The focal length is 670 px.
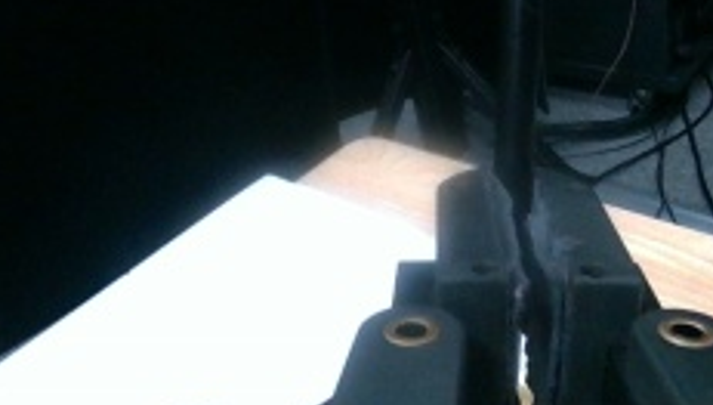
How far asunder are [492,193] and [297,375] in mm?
276

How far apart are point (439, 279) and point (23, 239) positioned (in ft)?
2.684

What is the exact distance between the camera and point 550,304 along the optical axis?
7.8 centimetres

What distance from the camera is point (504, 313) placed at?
0.078 meters

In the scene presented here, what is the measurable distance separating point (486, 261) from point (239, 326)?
33.6 cm

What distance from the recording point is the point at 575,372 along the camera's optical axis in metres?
0.076

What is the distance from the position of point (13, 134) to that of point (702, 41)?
1.438 m

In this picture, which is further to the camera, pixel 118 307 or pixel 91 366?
pixel 118 307

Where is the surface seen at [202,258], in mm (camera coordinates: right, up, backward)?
(-101, -37, -467)

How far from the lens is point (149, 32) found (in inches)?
35.33

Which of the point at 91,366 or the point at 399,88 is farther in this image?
the point at 399,88

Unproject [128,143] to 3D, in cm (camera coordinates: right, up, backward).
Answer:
(-28.5, 7.5, -89.4)

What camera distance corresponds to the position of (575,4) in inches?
57.13

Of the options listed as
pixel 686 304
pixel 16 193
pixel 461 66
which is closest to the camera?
pixel 686 304

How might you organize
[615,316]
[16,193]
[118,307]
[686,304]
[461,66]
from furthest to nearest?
1. [461,66]
2. [16,193]
3. [118,307]
4. [686,304]
5. [615,316]

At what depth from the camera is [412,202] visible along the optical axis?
48.1 centimetres

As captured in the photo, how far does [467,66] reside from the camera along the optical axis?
1.469 meters

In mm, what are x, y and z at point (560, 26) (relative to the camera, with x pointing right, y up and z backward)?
(473, 408, -1505)

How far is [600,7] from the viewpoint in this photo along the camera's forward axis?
55.92 inches

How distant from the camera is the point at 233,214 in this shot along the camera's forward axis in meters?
0.499

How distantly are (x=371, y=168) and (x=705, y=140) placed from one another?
1.184 m

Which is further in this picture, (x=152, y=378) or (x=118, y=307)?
(x=118, y=307)
